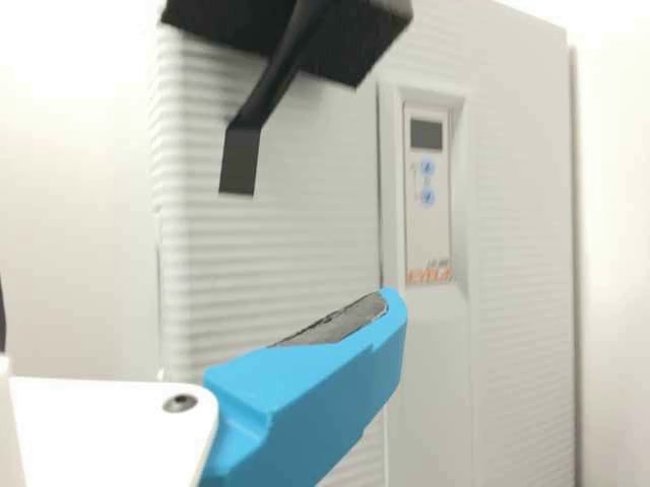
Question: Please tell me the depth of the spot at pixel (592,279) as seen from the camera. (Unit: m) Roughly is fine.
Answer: 0.34 metres.

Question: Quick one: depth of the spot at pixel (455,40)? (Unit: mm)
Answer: 283 millimetres.

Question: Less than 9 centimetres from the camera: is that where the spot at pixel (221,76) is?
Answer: No.

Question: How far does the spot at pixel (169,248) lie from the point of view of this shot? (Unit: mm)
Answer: 214 millimetres.

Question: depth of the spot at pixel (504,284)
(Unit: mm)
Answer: 303 millimetres.

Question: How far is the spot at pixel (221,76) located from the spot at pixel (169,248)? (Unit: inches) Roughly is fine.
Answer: 3 inches.

